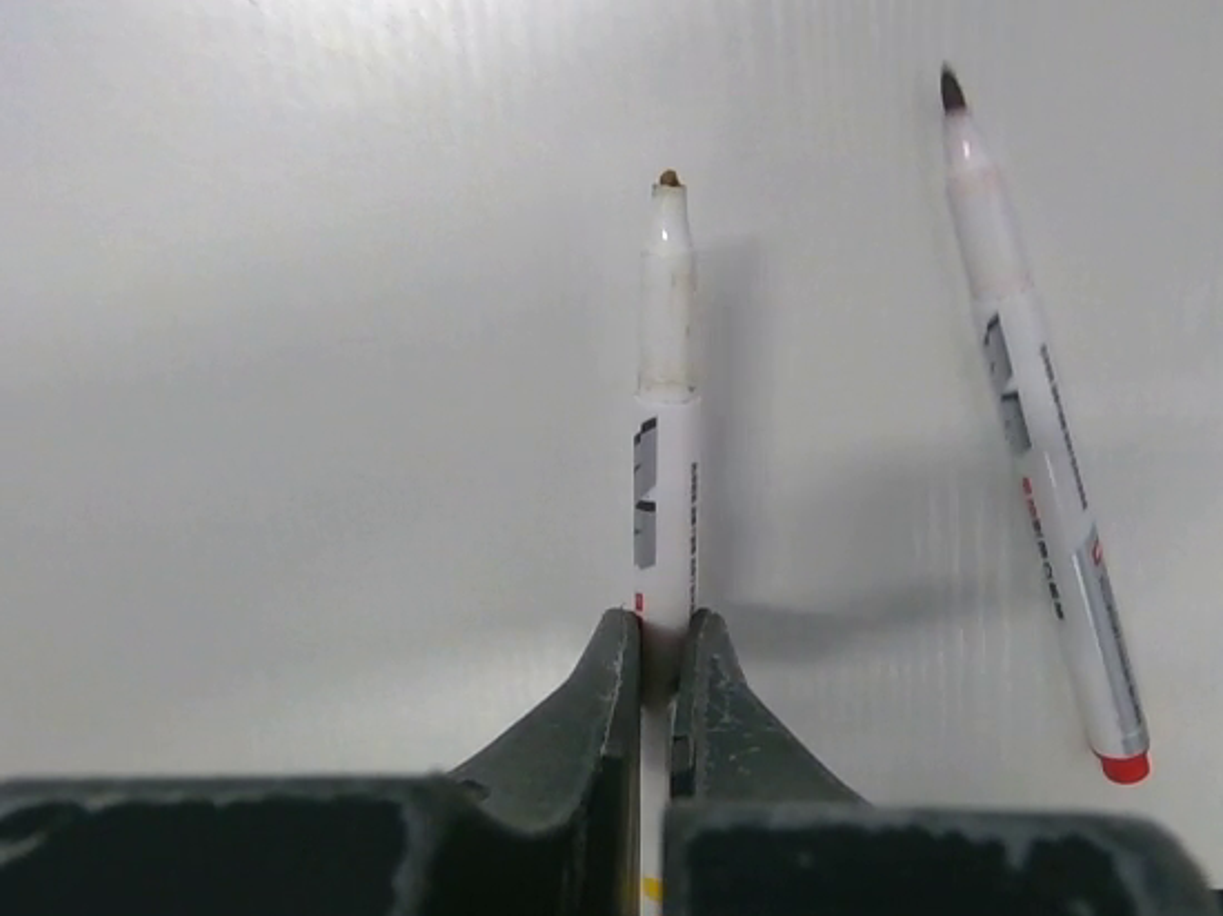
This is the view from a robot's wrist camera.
- What's the biggest dimension of the white pen at (1010,327), in m?
- close to 0.13 metres
